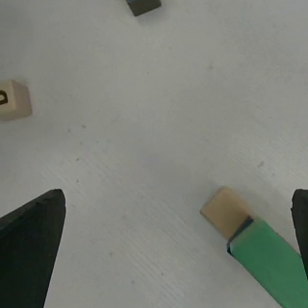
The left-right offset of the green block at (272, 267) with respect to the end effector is 6 centimetres right.
